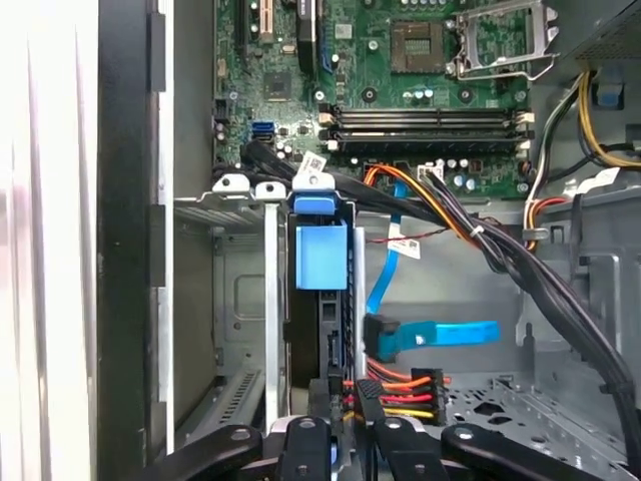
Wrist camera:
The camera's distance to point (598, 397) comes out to 24.0 cm.
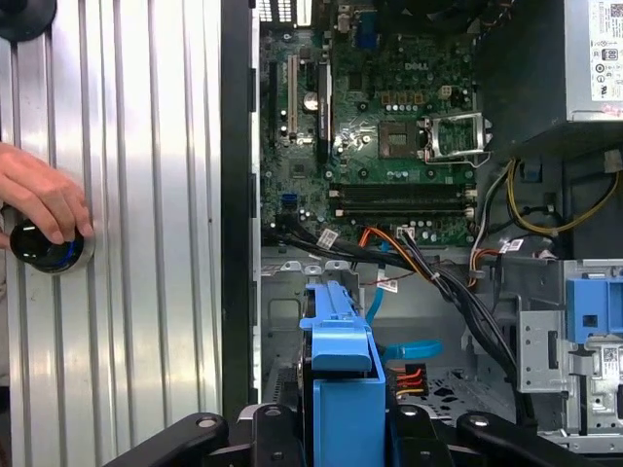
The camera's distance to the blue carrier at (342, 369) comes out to 11.3 cm.
